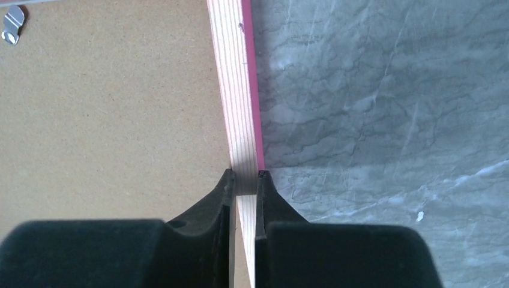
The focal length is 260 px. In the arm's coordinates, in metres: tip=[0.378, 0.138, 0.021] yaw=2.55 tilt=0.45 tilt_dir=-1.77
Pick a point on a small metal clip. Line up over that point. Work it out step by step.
Small metal clip: at (15, 16)
Where the gripper would land: (252, 167)
Error right in the image ≈ -0.123 m
Error up in the image ≈ 0.082 m
Image right, in the arm's axes = (cos(yaw), sin(yaw)) = (cos(2.55), sin(2.55)) = (-0.830, 0.558)
Image up, in the arm's axes = (-sin(yaw), cos(yaw)) = (-0.558, -0.830)
Move = error right × image right + error up × image up = -0.123 × (-0.830, 0.558) + 0.082 × (-0.558, -0.830) = (0.056, -0.137) m
New position = tip + move = (0.378, 0.138) + (0.056, -0.137) = (0.434, 0.001) m
Distance to move = √(0.056² + (-0.137)²) = 0.148 m
Lined up already (within 0.02 m)? 0.148 ≥ 0.02, so no
